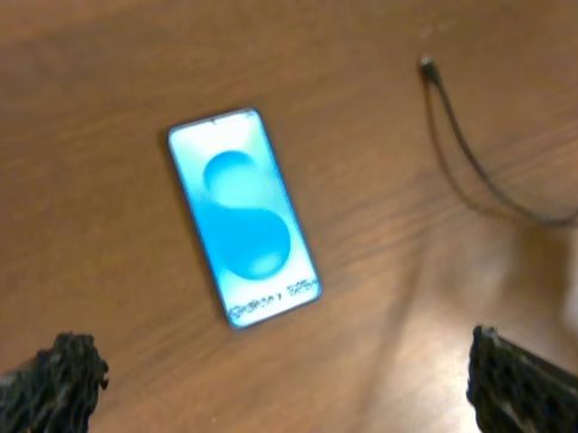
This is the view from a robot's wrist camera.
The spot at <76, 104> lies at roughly 294 mm from the camera.
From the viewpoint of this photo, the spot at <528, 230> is 367 mm away.
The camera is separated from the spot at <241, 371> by 289 mm.
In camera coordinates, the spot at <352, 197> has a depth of 332 mm.
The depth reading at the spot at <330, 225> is 323 mm.
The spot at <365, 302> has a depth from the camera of 319 mm.
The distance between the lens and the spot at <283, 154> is 325 mm.
